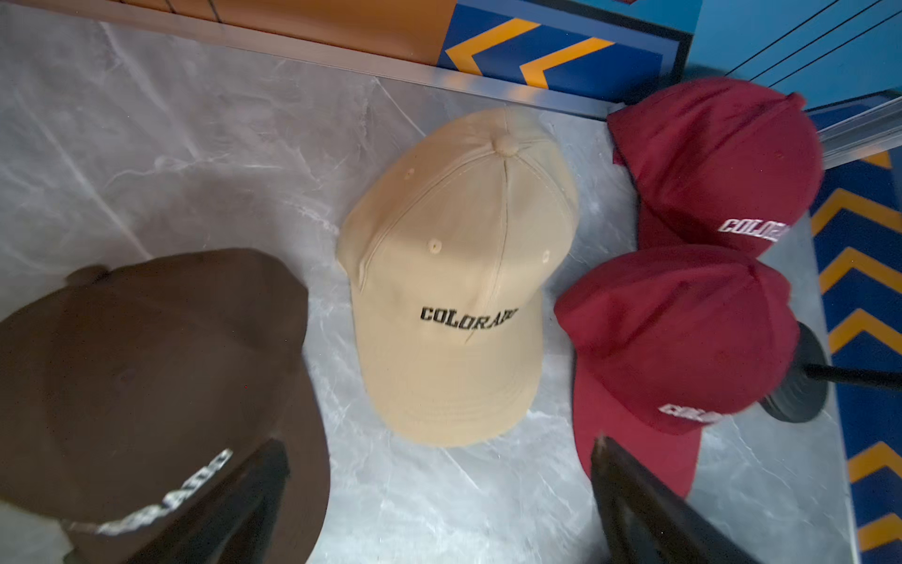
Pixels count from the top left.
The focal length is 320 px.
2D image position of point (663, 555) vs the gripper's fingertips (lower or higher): lower
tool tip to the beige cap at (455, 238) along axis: 4.8 in
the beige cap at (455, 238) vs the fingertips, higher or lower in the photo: higher
